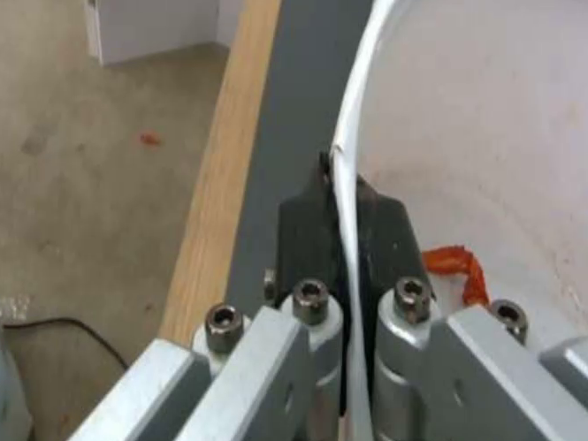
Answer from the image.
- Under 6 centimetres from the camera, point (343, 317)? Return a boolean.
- False
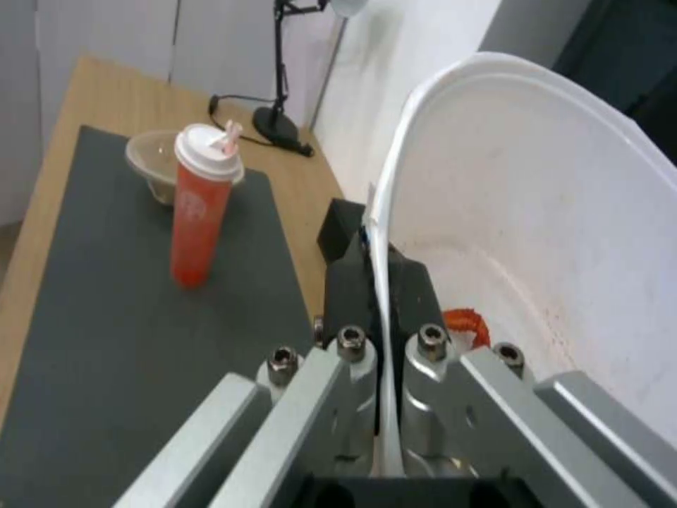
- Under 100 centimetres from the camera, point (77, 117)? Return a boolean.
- True
